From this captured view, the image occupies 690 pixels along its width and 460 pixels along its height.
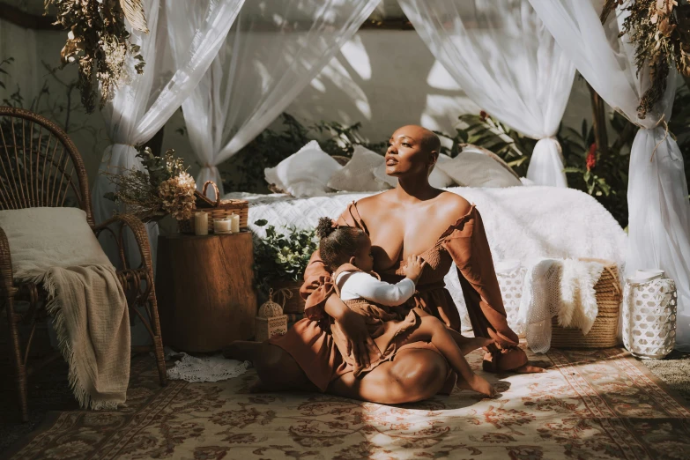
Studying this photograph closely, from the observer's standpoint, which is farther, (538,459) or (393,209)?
(393,209)

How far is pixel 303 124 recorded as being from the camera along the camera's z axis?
6199 millimetres

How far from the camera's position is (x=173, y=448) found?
2275 mm

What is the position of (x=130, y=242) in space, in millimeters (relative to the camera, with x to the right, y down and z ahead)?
(-1170, 70, 3826)

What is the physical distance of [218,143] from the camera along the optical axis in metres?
4.48

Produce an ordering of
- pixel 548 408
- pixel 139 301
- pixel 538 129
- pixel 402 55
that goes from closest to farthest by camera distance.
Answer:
pixel 548 408 → pixel 139 301 → pixel 538 129 → pixel 402 55

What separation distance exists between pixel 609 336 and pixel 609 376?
1.79 feet

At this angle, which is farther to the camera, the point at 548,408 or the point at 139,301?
the point at 139,301

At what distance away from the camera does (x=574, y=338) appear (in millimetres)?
3510

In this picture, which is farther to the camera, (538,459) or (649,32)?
(649,32)

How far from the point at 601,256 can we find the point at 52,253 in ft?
9.14

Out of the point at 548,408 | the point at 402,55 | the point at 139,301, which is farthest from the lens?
the point at 402,55

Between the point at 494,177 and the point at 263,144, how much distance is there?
224 centimetres

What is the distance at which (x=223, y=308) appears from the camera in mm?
3543

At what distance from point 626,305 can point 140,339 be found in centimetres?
252

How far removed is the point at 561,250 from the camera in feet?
12.7

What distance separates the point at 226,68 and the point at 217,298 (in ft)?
5.22

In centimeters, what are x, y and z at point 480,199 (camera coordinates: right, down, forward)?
(78, -17, 403)

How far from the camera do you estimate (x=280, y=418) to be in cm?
256

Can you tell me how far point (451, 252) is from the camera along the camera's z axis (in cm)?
289

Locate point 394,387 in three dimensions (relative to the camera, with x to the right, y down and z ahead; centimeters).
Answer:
(18, 59, 262)

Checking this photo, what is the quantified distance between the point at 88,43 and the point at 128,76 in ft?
0.81

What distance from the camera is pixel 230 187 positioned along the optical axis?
6.07m
